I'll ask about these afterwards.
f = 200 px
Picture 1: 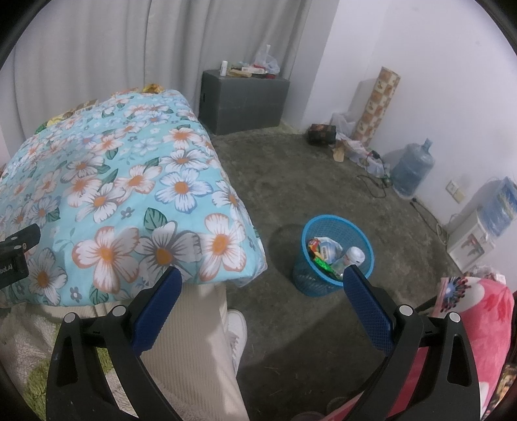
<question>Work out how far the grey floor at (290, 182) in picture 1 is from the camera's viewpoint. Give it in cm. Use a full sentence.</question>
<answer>Measured from the camera, the grey floor at (290, 182) in picture 1 is 106.0cm away.</answer>
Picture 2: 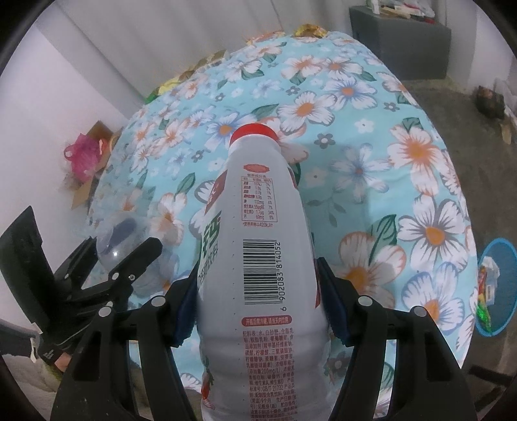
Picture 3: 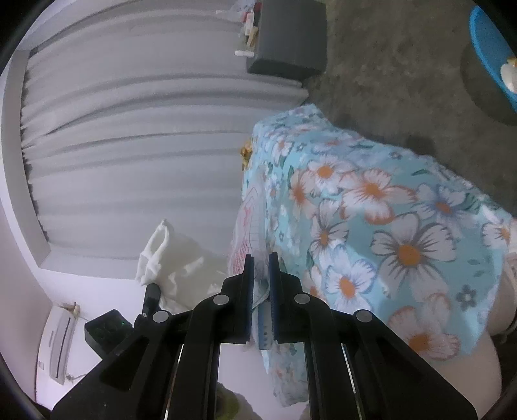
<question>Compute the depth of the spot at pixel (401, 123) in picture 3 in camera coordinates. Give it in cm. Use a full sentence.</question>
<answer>The z-distance from the camera to the spot at pixel (401, 123) in picture 3 is 49.9cm.</answer>
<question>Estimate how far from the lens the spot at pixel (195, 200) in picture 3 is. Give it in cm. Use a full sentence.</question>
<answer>From the lens, the spot at pixel (195, 200) in picture 3 is about 127.7cm away.</answer>
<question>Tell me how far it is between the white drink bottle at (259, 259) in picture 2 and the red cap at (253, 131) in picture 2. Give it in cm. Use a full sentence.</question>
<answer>Taking depth into account, the white drink bottle at (259, 259) in picture 2 and the red cap at (253, 131) in picture 2 are 10.4cm apart.</answer>
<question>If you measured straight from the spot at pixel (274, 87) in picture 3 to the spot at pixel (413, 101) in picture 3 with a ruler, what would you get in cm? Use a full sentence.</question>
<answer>The spot at pixel (274, 87) in picture 3 and the spot at pixel (413, 101) in picture 3 are 83.5cm apart.</answer>
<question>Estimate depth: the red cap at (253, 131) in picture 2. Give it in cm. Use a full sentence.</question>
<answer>The z-distance from the camera to the red cap at (253, 131) in picture 2 is 14.7cm.</answer>
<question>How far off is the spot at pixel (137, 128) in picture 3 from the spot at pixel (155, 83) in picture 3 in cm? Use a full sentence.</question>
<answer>Taking depth into account, the spot at pixel (155, 83) in picture 3 and the spot at pixel (137, 128) in picture 3 are 29.9cm apart.</answer>
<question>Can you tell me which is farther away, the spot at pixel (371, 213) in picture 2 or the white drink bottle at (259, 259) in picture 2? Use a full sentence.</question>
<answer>As for the spot at pixel (371, 213) in picture 2 and the white drink bottle at (259, 259) in picture 2, the farther away is the spot at pixel (371, 213) in picture 2.</answer>
